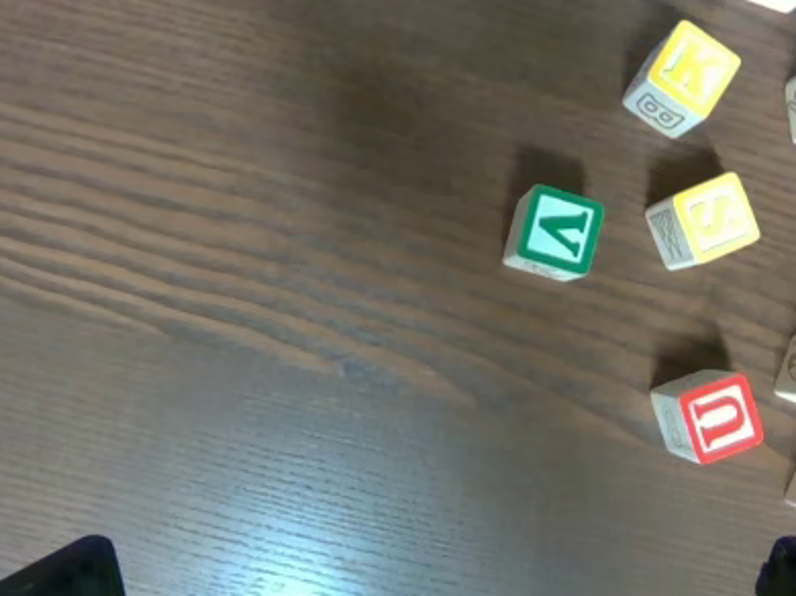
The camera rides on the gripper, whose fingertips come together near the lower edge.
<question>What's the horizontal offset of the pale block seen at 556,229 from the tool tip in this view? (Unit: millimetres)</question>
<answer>Right: 48 mm.</answer>
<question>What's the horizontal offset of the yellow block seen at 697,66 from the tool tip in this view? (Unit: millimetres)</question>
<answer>Right: 105 mm.</answer>
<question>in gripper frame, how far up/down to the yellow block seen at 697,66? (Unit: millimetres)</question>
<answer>Up: 55 mm.</answer>
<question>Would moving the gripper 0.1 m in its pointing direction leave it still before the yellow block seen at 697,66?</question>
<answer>Yes.</answer>
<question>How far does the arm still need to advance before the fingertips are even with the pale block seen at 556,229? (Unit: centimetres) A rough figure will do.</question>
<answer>18 cm.</answer>
